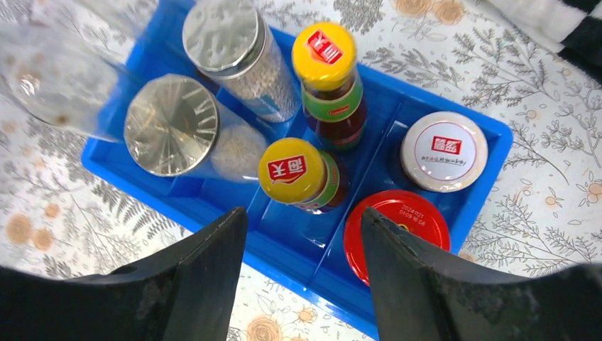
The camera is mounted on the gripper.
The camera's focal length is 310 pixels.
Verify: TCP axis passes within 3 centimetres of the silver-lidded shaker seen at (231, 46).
no
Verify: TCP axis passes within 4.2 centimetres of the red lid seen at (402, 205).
no
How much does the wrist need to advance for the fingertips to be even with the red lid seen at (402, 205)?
27 millimetres
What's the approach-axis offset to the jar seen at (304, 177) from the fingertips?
20 millimetres
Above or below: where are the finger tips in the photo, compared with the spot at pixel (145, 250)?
above
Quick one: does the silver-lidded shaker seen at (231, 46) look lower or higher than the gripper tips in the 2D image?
higher
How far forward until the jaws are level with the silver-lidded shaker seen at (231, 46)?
115 millimetres
